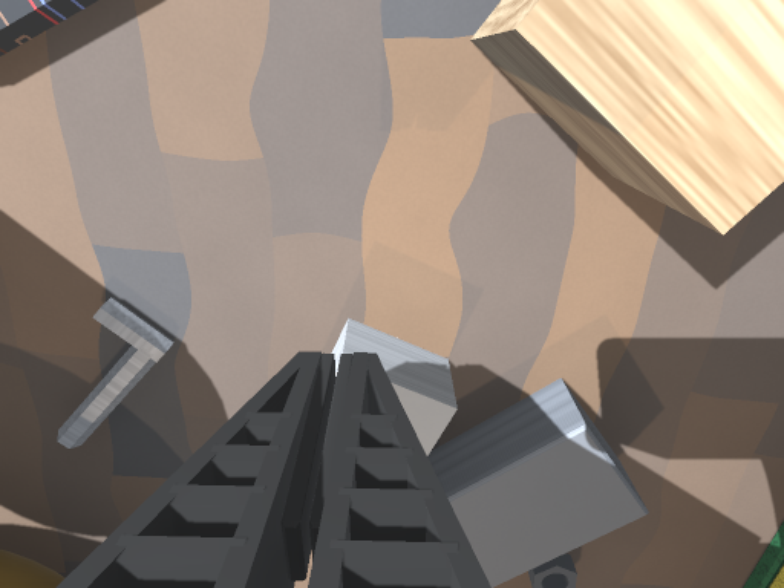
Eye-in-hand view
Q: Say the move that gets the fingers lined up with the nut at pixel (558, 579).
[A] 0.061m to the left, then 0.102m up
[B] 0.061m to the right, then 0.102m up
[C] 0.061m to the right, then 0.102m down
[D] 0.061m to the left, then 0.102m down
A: [C] 0.061m to the right, then 0.102m down
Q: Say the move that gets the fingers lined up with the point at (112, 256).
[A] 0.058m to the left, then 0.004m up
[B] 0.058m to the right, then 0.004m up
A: [A] 0.058m to the left, then 0.004m up
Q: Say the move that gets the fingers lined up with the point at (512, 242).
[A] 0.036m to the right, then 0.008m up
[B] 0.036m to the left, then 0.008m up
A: [A] 0.036m to the right, then 0.008m up
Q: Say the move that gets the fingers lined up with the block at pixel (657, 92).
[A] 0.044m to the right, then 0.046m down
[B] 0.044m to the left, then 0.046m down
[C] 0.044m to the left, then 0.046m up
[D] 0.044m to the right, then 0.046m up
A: [D] 0.044m to the right, then 0.046m up
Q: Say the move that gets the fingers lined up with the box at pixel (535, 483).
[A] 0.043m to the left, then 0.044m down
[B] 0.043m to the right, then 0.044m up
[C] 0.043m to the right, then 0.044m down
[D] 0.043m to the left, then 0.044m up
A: [C] 0.043m to the right, then 0.044m down
